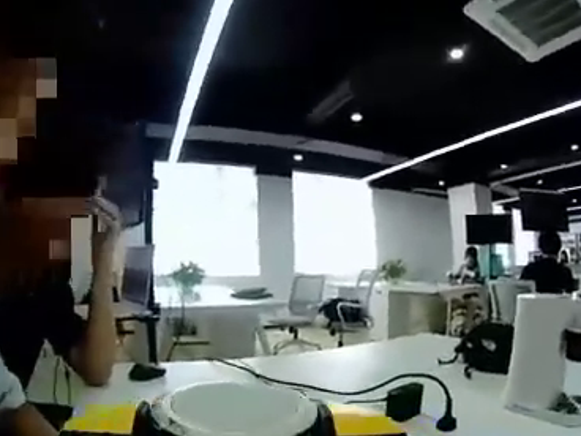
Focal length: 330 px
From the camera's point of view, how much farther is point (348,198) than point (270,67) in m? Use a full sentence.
The range offset of point (348,198) beyond point (270,67) is 2.72 metres.
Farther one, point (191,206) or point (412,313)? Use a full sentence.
Measured from the camera, the farther of point (191,206) and point (412,313) is point (191,206).
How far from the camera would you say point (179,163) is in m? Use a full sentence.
From the look of it, point (179,163) is 4.85 metres from the camera.
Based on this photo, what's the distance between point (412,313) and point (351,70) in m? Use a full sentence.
The distance of point (412,313) from point (351,70) is about 2.81 metres.
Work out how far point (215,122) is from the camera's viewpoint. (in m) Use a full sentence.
Looking through the camera, point (215,122) is about 4.31 metres away.
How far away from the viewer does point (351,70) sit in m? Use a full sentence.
The distance from the camera to point (351,70) is 3.26 metres.
